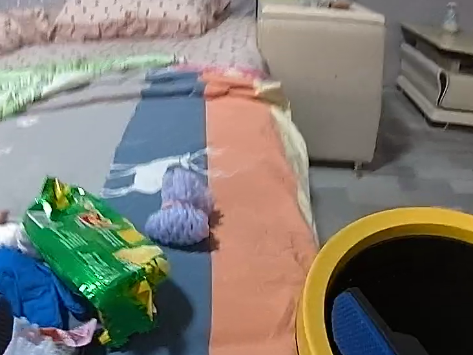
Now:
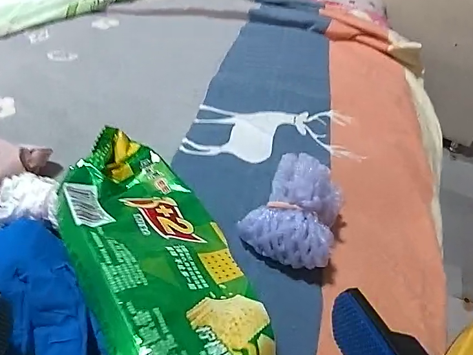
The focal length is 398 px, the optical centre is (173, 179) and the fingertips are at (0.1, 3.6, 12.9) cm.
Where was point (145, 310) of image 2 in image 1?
[88, 253]
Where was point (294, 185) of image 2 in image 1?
[173, 188]
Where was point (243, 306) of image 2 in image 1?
[146, 248]
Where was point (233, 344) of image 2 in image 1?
[141, 262]
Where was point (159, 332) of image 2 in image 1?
[98, 262]
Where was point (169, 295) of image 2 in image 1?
[101, 248]
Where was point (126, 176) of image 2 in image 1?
[65, 205]
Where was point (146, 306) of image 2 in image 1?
[89, 252]
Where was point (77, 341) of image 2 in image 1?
[52, 306]
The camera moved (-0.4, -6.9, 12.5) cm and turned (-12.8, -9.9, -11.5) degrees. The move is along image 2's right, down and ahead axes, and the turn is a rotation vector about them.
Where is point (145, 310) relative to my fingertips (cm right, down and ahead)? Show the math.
In image 1: (88, 253)
Lens distortion: small
Without the rotation = (88, 253) rotated by (12.8, 9.9, 11.5) degrees = (155, 152)
Disparity in y = 152 − 310 = -158 px
Pixels from centre = 152 − 179 = -27 px
Depth = (focal length × move down − pixels from centre × move ahead) ÷ disparity = (398 × (-6.9) − (-27) × 12.5) ÷ (-158) = (-2746.2 − (-337.5)) ÷ (-158) = -2408.7 ÷ (-158) = 15.2 cm
Right of the camera ≈ -1.1 cm
Down from the camera ≈ 5.2 cm
From the fingertips = (right, down, depth) − fingertips = (-1.1, 5.2, 15.2) − (0.1, 3.6, 12.9) = (-1.2, 1.6, 2.3) cm
Between the fingers? no
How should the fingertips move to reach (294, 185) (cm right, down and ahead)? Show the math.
In image 1: (173, 188)
Lens distortion: small
Without the rotation = (173, 188) rotated by (12.8, 9.9, 11.5) degrees = (250, 105)
Disparity in y = 105 − 185 = -80 px
Pixels from centre = 105 − 179 = -74 px
Depth = (focal length × move down − pixels from centre × move ahead) ÷ disparity = (398 × (-6.9) − (-74) × 12.5) ÷ (-80) = (-2746.2 − (-925)) ÷ (-80) = -1821.2 ÷ (-80) = 22.8 cm
Right of the camera ≈ 7.2 cm
Down from the camera ≈ 0.4 cm
From the fingertips = (right, down, depth) − fingertips = (7.2, 0.4, 22.8) − (0.1, 3.6, 12.9) = (7.1, -3.2, 9.9) cm
Between the fingers? no
